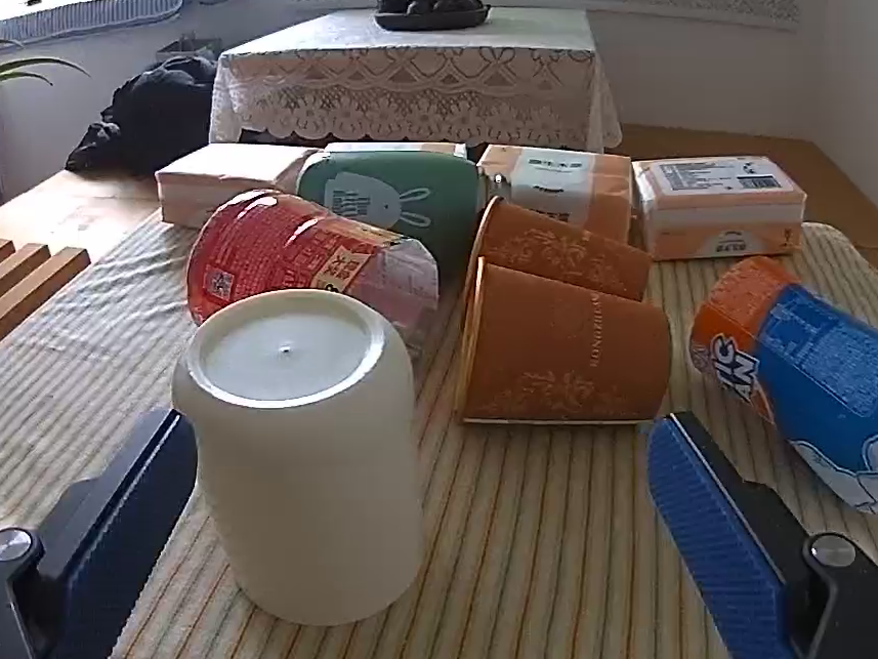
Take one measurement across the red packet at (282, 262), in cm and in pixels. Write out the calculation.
Real size ≈ 11.9 cm
Opposite edges: (189, 252), (439, 279)
Size in pixels = √((439 − 189)² + (279 − 252)²) = 251 px
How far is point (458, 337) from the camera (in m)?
0.338
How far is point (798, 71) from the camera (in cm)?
152.4
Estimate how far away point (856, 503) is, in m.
0.190
